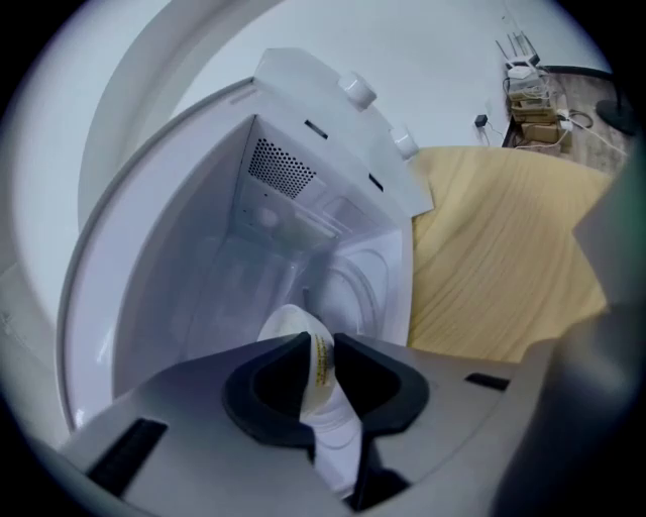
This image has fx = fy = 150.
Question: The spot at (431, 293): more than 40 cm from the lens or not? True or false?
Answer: False.

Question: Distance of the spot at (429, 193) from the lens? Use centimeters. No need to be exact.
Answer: 17 cm.

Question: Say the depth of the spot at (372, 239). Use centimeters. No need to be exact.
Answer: 19 cm.

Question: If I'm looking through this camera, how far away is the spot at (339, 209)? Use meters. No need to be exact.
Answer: 0.16 m.

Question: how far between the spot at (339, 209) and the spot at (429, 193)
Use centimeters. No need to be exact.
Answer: 13 cm.

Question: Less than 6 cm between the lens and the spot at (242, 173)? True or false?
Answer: False.

